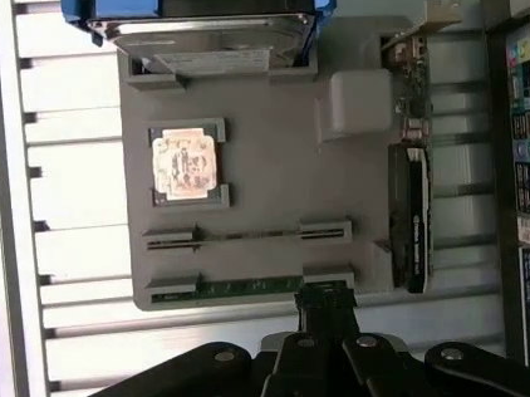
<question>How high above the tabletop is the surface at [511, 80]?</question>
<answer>It's 0.028 metres up.</answer>
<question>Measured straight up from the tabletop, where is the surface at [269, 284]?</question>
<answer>Its height is 0.018 metres.</answer>
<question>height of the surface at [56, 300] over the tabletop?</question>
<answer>Its height is 0.000 metres.</answer>
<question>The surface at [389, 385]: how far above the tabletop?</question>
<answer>It's 0.285 metres up.</answer>
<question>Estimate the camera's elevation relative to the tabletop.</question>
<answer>The camera is at 0.373 metres.</answer>
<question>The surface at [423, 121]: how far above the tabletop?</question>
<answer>It's 0.080 metres up.</answer>
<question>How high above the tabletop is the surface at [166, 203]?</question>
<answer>It's 0.020 metres up.</answer>
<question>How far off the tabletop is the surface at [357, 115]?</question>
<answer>Its height is 0.145 metres.</answer>
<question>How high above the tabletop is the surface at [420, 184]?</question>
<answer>It's 0.082 metres up.</answer>
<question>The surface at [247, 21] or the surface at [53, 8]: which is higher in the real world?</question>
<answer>The surface at [247, 21] is higher.</answer>
